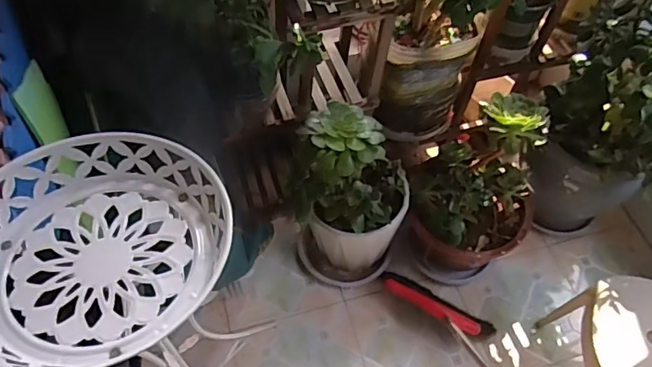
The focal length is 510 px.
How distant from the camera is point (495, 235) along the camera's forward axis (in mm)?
1213

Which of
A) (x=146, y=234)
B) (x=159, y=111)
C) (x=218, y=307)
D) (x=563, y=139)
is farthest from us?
(x=218, y=307)

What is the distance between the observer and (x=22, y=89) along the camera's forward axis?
782mm

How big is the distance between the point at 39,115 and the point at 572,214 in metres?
1.29

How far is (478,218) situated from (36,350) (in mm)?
947

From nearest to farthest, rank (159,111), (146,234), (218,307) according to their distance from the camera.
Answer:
1. (146,234)
2. (159,111)
3. (218,307)

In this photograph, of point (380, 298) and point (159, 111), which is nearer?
point (159, 111)

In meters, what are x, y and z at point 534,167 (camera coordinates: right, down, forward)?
(0.546, -0.043, 1.330)

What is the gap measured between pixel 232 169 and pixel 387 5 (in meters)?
0.67

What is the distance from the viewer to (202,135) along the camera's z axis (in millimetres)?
1105

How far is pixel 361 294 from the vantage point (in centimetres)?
133.0

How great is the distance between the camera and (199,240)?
65.8cm

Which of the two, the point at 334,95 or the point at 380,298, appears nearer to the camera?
the point at 334,95

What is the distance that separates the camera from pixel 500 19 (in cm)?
113.2

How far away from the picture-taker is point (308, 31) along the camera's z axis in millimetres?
969

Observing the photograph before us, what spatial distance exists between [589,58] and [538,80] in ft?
2.14

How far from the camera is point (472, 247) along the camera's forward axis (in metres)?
1.21

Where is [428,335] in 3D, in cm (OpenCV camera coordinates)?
(26.2, 39.0, 130.0)

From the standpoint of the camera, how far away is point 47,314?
1.949 feet

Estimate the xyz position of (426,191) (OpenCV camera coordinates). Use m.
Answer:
(0.242, 0.020, 1.229)

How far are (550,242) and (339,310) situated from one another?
626 mm

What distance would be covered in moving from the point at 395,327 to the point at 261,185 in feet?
1.79

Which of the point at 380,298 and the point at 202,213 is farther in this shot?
the point at 380,298
